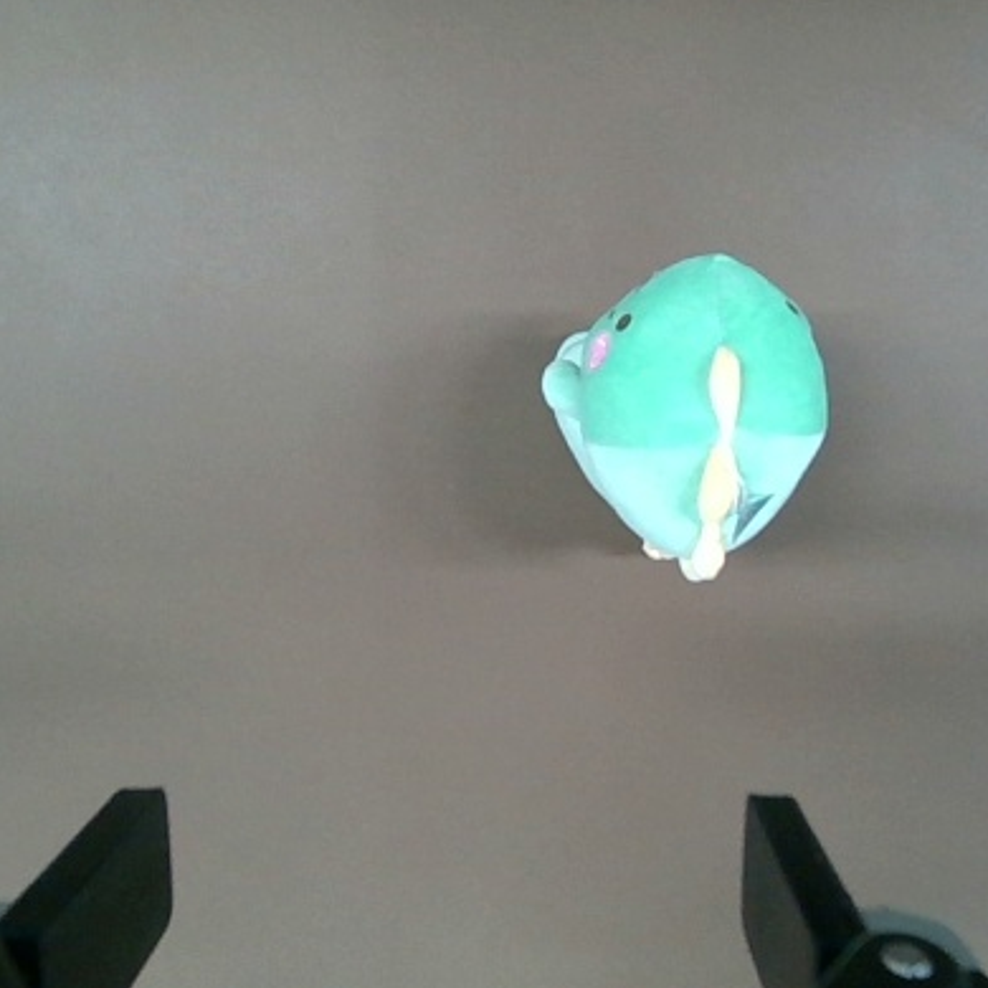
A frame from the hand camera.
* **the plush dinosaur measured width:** 4.3 in
